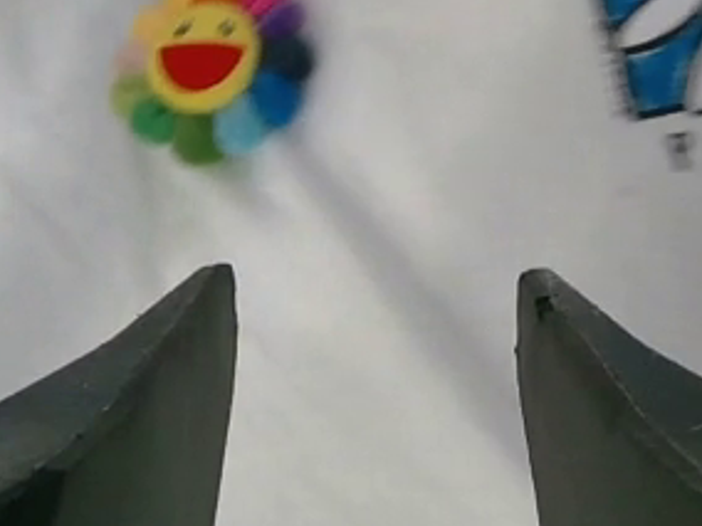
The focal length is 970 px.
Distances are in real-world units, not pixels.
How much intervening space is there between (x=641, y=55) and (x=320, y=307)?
118 mm

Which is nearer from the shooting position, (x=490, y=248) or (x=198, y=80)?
(x=490, y=248)

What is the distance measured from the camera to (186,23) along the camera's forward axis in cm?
32.1

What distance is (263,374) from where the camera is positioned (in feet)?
0.993

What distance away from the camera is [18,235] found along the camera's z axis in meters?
0.382

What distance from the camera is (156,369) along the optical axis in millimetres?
103

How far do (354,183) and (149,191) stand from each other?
0.089m

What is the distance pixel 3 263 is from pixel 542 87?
231 mm

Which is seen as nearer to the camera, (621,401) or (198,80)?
(621,401)

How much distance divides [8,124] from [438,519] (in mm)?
246

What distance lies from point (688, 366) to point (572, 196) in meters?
0.053

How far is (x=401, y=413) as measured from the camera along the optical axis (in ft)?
0.896

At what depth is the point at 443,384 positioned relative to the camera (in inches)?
10.48

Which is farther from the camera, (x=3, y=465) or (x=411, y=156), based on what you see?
(x=411, y=156)

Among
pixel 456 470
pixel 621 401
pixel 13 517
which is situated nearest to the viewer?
pixel 13 517

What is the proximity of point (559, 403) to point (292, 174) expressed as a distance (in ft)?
0.668

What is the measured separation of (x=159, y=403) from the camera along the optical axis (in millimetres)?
101

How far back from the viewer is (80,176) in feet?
1.205

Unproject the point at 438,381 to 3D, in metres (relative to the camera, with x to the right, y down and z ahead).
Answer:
(0.024, 0.032, 0.267)

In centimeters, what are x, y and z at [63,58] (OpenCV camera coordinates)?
(-11.5, -8.2, 38.4)

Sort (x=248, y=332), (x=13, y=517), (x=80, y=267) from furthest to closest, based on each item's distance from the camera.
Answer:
(x=80, y=267)
(x=248, y=332)
(x=13, y=517)

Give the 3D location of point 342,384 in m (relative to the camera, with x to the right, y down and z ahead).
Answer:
(-0.002, 0.035, 0.285)

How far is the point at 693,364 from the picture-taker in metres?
0.229
